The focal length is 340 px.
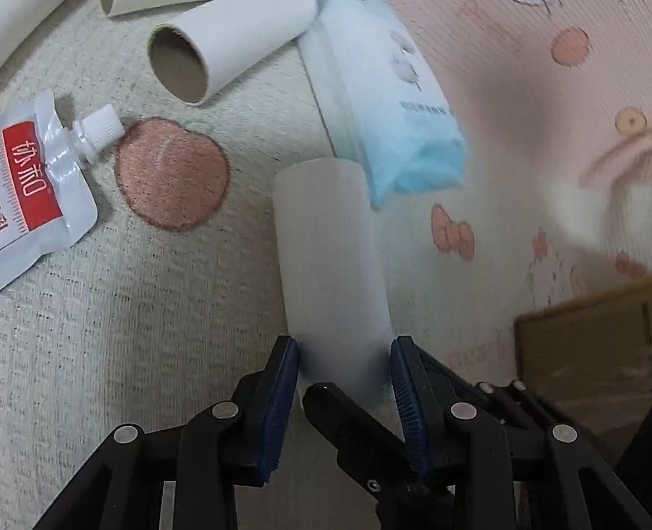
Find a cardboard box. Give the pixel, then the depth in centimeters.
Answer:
[623,333], 17.2 centimeters

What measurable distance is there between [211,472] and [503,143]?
16.79 inches

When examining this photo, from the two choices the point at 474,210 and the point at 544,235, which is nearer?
the point at 474,210

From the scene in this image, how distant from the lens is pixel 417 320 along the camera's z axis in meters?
0.196

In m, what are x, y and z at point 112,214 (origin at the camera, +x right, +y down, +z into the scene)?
(-0.084, -0.019, 0.114)

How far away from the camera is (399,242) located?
0.670ft

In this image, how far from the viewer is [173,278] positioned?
0.407 feet

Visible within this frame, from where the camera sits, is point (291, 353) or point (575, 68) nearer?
point (291, 353)

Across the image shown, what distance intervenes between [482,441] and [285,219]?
10.1cm

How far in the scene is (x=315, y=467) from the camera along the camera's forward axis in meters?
0.136

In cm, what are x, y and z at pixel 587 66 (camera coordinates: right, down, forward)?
(34.5, -26.9, 29.9)

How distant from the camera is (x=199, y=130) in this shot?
0.144 meters

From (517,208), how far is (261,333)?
316 millimetres

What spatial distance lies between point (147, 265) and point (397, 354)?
0.319ft

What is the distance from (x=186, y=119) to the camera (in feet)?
0.462

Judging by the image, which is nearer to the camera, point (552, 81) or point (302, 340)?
point (302, 340)

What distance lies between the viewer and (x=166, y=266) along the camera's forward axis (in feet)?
0.405

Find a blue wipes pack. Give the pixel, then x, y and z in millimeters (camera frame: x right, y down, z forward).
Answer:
(389, 82), at (32, -95, 158)

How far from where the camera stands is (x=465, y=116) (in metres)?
0.315

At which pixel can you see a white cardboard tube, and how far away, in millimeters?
(331, 261), 121 millimeters
